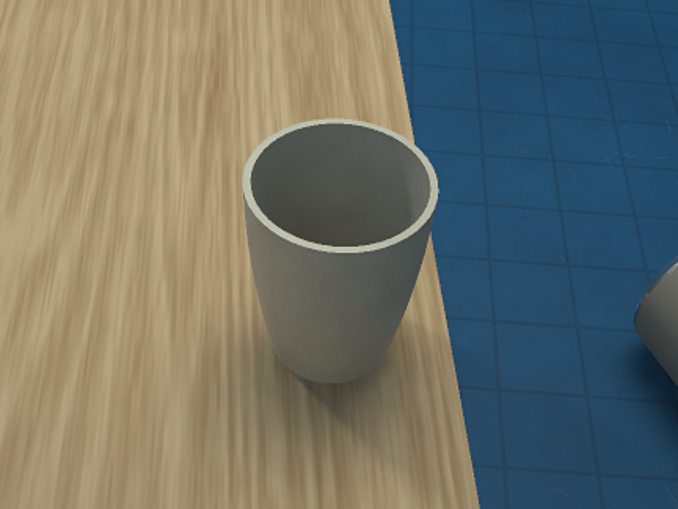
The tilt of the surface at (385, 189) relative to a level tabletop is 86°.
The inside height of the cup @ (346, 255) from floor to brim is 0.068 m.
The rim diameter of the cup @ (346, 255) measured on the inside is 0.053 m.
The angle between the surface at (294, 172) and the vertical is 3°.
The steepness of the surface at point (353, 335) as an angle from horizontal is 83°.
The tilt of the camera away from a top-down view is 43°.
